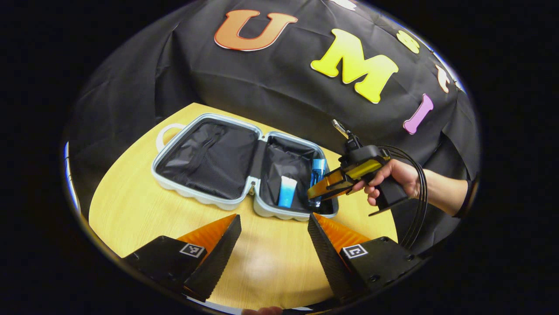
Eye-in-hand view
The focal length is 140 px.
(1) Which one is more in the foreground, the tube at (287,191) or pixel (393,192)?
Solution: Going with pixel (393,192).
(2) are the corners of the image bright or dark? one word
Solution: Dark
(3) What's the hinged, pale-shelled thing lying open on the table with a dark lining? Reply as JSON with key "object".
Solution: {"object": "suitcase"}
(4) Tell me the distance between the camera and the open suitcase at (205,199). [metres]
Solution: Around 0.241 metres.
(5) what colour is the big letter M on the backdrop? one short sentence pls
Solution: The letter M is yellow.
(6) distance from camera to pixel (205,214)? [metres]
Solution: Roughly 0.247 metres from the viewpoint.
